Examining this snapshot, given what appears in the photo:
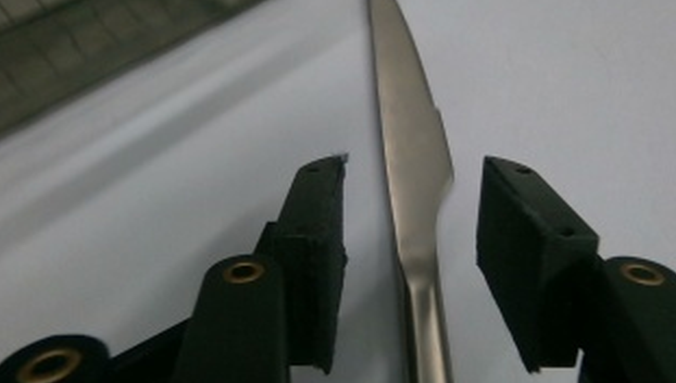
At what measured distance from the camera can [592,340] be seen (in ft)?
0.225

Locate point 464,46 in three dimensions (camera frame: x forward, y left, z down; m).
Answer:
(0.168, -0.046, -0.053)

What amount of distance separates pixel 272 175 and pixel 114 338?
58mm

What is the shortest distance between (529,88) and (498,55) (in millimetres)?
17

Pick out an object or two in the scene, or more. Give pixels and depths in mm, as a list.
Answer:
- knife (414, 155): 146 mm

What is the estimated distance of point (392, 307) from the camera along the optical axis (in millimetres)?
127

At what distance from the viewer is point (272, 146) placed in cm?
14.6

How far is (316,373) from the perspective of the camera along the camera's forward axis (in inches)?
4.70

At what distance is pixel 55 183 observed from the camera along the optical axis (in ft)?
0.452

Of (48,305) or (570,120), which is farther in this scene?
(570,120)

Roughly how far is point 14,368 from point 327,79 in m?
0.121

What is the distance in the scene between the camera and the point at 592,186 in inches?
5.74

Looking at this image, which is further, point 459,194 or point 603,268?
point 459,194

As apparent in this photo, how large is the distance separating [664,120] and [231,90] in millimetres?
151

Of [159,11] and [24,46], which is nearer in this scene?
[24,46]

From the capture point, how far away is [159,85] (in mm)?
154

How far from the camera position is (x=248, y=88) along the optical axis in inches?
6.11

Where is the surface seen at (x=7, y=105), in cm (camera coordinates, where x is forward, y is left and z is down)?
(13.4, 9.0, -2.4)
